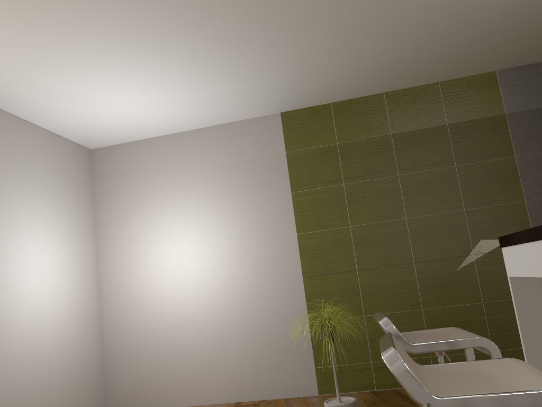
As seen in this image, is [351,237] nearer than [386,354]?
No

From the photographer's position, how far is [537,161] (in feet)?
13.9

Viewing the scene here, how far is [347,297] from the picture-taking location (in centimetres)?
439

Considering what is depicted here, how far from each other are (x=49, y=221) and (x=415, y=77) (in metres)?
3.61

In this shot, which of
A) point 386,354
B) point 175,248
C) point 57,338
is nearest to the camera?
point 386,354

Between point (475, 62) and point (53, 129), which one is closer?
point (475, 62)

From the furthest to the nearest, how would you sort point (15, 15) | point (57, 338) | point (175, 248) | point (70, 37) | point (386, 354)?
point (175, 248) > point (57, 338) > point (70, 37) > point (15, 15) > point (386, 354)

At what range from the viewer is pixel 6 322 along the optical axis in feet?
11.8

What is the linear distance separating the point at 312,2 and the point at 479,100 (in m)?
2.26

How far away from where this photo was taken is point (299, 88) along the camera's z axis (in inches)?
168

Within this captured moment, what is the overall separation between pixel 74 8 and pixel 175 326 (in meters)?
3.07

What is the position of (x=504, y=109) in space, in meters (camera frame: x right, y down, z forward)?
(2.17, -0.87, 4.35)

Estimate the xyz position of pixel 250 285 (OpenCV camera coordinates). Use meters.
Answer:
(-0.20, 0.81, 4.59)

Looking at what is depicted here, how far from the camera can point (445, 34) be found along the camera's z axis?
3601mm

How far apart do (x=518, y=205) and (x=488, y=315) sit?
1009 mm

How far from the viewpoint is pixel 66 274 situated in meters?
4.41

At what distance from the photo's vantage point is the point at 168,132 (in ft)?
16.2

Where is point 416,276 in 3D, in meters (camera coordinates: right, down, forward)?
(1.33, 0.67, 4.30)

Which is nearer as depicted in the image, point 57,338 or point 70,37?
point 70,37

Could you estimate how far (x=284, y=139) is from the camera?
4.74 metres

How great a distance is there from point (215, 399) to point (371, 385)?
1484mm

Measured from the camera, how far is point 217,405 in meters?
4.42

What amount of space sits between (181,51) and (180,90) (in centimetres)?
66
